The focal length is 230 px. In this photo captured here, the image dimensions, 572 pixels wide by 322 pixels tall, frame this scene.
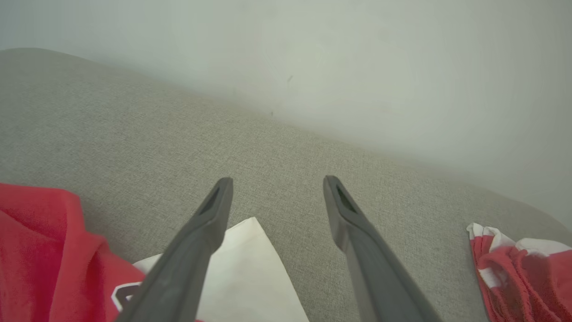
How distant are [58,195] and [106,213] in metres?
0.038

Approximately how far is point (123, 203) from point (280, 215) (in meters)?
0.151

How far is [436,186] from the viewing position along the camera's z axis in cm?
29.4

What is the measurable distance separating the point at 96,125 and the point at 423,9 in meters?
0.448

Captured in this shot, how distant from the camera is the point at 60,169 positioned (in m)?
0.225

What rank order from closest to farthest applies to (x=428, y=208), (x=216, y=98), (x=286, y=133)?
1. (x=428, y=208)
2. (x=286, y=133)
3. (x=216, y=98)

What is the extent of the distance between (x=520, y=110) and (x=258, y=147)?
1.331 ft

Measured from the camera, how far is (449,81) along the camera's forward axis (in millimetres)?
348

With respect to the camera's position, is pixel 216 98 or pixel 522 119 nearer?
pixel 522 119

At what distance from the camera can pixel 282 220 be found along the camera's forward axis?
21.9 centimetres

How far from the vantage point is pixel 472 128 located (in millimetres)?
378

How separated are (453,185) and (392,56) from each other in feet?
0.694

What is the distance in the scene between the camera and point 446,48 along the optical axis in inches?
12.71

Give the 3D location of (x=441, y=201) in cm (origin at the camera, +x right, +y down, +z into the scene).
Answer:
(19.5, 5.1, 27.5)

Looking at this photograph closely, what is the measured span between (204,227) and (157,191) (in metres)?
0.175

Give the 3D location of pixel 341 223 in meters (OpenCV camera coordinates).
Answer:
(0.021, 0.024, 0.085)

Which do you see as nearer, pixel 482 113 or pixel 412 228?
pixel 412 228

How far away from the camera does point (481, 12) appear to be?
0.939ft

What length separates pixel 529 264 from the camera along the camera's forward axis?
0.187m

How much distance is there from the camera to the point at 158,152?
0.257 metres

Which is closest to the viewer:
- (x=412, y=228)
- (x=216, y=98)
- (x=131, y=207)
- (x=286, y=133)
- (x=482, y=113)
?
(x=131, y=207)

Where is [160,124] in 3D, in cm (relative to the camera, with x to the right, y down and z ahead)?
(-16.2, -4.7, 29.2)

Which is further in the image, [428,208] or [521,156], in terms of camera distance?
[521,156]
